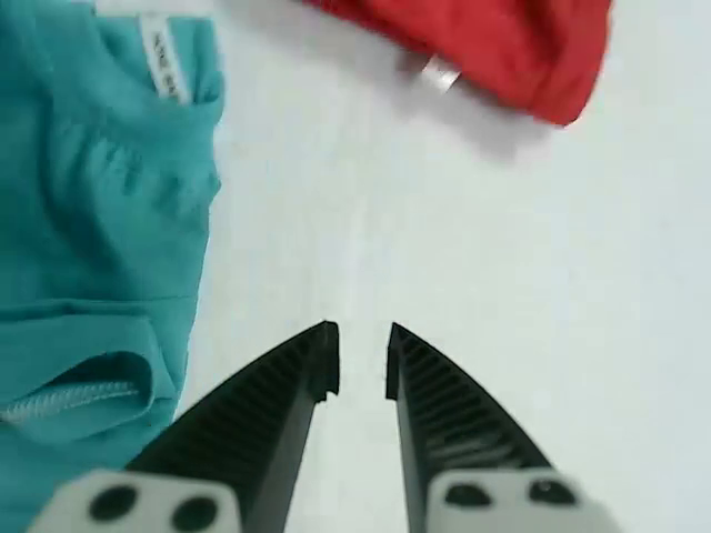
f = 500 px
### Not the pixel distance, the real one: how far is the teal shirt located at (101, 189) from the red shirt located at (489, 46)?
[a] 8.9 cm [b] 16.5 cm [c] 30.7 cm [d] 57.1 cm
b

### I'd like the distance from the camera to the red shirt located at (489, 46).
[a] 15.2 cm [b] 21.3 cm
b

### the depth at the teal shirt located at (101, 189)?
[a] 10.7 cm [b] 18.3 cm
b

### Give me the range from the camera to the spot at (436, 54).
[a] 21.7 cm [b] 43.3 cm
a

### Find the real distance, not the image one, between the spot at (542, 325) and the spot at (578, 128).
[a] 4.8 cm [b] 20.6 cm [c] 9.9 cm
c

